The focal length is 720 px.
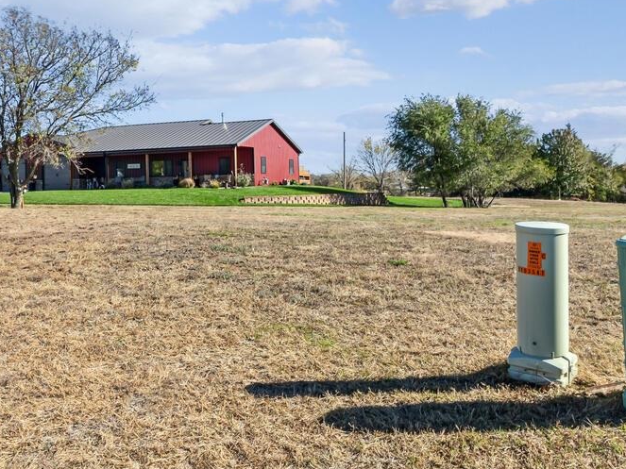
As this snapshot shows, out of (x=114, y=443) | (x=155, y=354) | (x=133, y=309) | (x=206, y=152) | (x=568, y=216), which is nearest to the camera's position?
(x=114, y=443)

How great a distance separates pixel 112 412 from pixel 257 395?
1.06 meters

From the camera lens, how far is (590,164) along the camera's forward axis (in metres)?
45.0

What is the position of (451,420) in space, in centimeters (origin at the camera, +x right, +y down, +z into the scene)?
(87, 120, 505)

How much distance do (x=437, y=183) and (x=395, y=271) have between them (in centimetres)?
2592

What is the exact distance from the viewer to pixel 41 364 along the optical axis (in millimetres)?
6003

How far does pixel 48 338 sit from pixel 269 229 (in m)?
7.72

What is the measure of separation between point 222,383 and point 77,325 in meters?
2.35

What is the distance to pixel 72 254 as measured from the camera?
1092 cm

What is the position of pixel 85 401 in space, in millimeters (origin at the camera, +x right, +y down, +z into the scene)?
(-1674, 1215, 5197)

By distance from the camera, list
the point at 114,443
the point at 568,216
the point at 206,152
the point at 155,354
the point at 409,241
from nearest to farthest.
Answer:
the point at 114,443
the point at 155,354
the point at 409,241
the point at 568,216
the point at 206,152

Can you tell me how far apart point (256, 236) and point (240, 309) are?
5275 mm

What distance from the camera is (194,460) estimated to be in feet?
14.1

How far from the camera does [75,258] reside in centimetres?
1061

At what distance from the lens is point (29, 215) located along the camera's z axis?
18.0 meters

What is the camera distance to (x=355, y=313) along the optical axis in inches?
309

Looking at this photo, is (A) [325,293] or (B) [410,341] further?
(A) [325,293]

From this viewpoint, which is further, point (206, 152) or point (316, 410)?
point (206, 152)

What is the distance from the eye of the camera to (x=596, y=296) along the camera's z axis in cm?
889

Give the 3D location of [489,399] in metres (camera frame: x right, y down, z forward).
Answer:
(1.20, 1.14, 5.46)

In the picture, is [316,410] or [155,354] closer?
[316,410]

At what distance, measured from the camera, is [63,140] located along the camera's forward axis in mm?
24084

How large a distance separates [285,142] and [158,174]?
1002 cm
